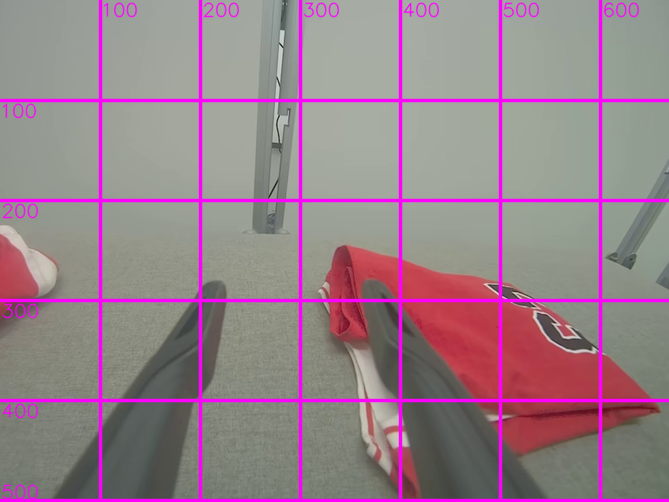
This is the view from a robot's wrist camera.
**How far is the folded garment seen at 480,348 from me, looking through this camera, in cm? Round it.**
25

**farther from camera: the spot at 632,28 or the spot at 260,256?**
spot at 632,28

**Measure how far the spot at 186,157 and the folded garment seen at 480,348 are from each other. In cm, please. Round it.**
62

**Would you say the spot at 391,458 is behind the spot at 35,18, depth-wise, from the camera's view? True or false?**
False

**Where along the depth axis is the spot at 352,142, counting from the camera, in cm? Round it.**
74

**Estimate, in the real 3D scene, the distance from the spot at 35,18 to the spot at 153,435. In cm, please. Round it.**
76

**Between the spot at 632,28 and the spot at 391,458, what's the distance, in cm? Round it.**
99

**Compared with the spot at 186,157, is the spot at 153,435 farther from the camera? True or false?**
False

